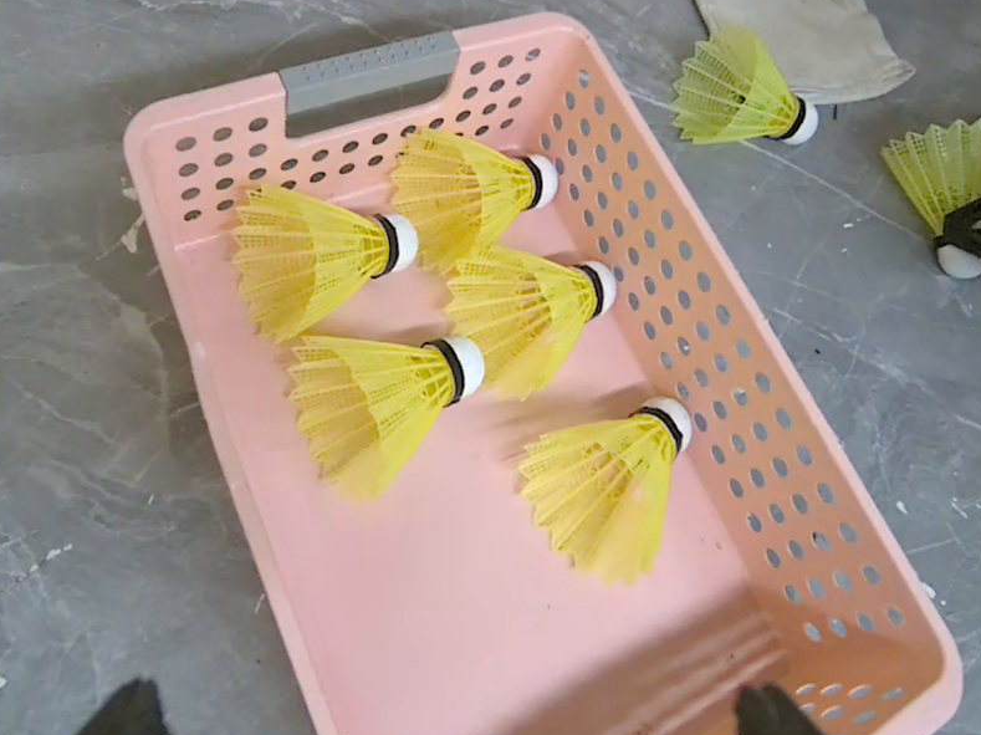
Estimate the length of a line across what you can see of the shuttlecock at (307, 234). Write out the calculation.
Real span ≈ 5.0 cm
Endpoints: (280, 189), (347, 298)
Apparent span = √((347 − 280)² + (298 − 189)²) = 128 px
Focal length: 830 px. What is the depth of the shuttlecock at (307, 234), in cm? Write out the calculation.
Depth = focal length × real span ÷ apparent span = 830 × 5.0 ÷ 128 = 32.4 cm
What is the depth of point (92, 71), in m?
0.408
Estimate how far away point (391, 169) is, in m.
0.407
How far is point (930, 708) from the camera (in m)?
0.279
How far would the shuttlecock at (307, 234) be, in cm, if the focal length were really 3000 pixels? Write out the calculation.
Depth = focal length × real span ÷ apparent span = 3000 × 5.0 ÷ 128 = 117.2 cm
